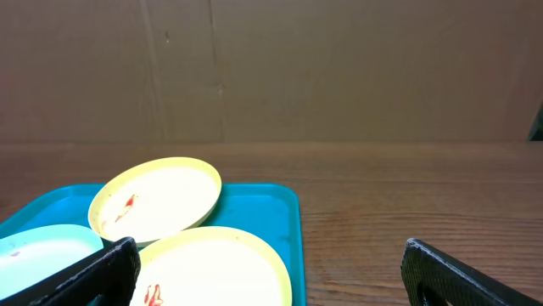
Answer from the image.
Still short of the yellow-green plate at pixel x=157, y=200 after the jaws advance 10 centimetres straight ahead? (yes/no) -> Yes.
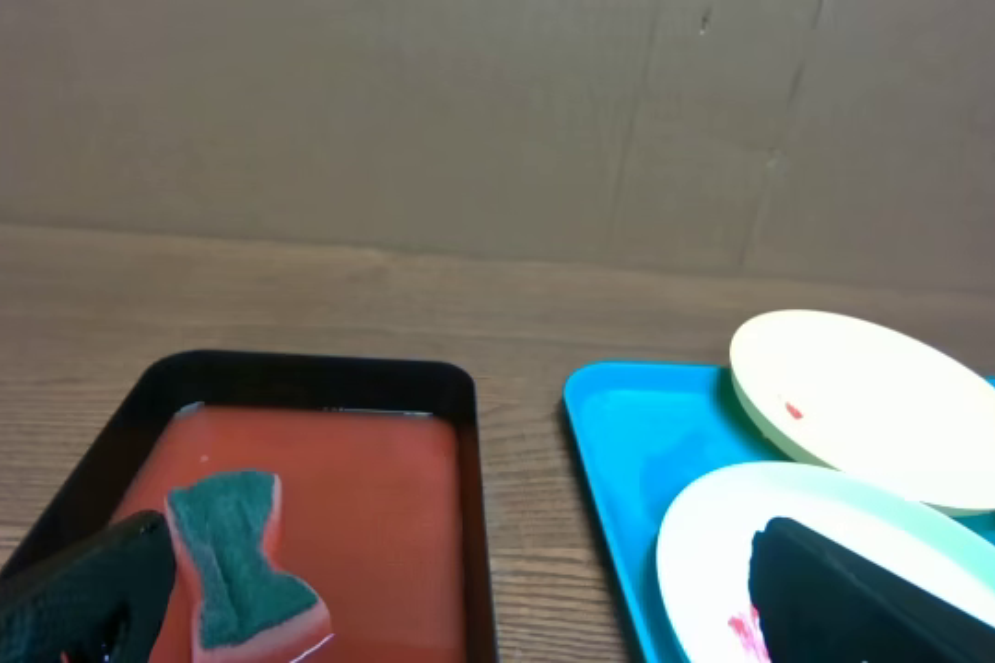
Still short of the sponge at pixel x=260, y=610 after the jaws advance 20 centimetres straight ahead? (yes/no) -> No.
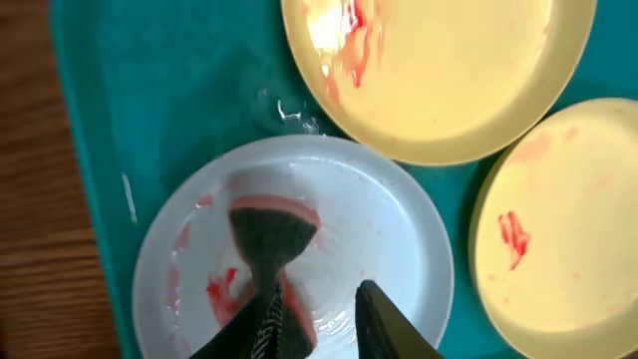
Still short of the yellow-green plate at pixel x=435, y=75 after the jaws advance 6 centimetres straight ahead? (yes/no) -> Yes.
